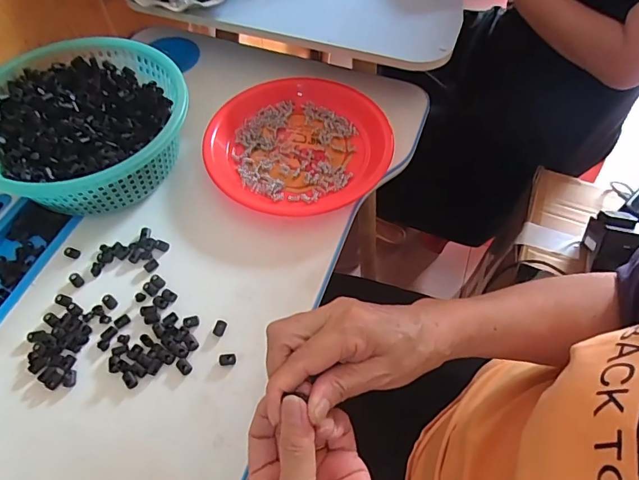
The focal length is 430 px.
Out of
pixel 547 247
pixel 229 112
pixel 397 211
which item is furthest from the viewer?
pixel 397 211

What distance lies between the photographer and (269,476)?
0.274 metres

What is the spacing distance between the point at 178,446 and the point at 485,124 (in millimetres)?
793

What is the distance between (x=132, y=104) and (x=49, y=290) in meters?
0.258

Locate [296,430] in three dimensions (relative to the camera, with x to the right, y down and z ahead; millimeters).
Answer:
(-13, 109, 248)

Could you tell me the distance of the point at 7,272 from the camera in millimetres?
498

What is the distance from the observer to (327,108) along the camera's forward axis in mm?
592

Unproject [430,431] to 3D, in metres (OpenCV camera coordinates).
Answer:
(0.112, 0.193, 0.435)

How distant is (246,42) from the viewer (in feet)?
2.303

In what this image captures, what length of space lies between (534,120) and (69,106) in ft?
2.607

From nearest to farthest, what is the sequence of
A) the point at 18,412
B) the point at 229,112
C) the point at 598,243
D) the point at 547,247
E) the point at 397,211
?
the point at 18,412, the point at 229,112, the point at 598,243, the point at 547,247, the point at 397,211

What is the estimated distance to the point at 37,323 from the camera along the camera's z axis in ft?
1.461

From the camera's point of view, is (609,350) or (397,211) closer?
(609,350)

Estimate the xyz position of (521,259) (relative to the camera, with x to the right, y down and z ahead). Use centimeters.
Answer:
(32.1, 3.1, 68.6)

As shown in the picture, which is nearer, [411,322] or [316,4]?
[411,322]

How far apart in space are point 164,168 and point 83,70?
0.194 metres

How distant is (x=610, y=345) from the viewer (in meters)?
0.258

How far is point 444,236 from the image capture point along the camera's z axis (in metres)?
1.092

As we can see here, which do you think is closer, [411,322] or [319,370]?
[319,370]

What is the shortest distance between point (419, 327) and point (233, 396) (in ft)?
0.670

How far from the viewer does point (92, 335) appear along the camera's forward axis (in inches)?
17.13

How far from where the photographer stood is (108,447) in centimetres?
38.5

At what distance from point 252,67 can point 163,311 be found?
0.444 metres
